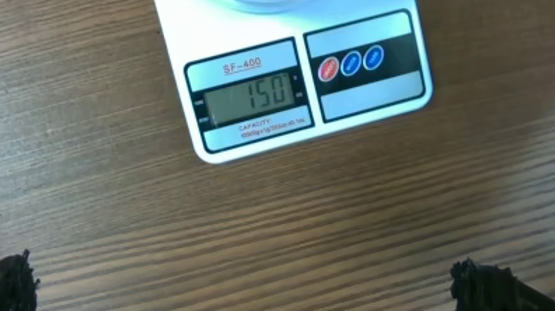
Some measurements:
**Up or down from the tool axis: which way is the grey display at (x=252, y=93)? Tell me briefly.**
It's down in the gripper's frame.

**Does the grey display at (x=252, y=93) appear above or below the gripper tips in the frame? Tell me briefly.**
The grey display at (x=252, y=93) appears above the gripper tips in the frame.

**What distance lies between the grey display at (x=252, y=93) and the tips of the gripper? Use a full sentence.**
From the end effector fingertips to the grey display at (x=252, y=93) it is 7.2 in.

